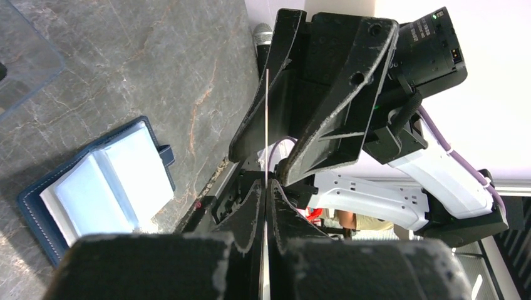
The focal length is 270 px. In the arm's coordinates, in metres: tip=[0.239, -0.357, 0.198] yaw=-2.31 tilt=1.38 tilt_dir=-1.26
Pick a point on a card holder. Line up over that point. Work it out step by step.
Card holder: pixel (36, 214)
Going straight down, the gripper lands at: (69, 186)
Gap right in the picture: about -0.019 m
Gap up in the picture: about -0.019 m
Picture right, in the arm's axes = (cos(yaw), sin(yaw)) = (cos(-2.31), sin(-2.31)) = (-0.674, -0.739)
Picture up, in the arm's axes = (-sin(yaw), cos(yaw)) = (0.739, -0.674)
Move = gap right * picture right + gap up * picture up = -0.019 * (-0.674, -0.739) + (-0.019) * (0.739, -0.674) = (-0.001, 0.027) m
New position = tip + move = (0.239, -0.357) + (-0.001, 0.027) = (0.238, -0.330) m
Distance to move = sqrt((-0.001)^2 + 0.027^2) = 0.027 m
Already lined up (within 0.02 m)? 0.027 >= 0.02, so no
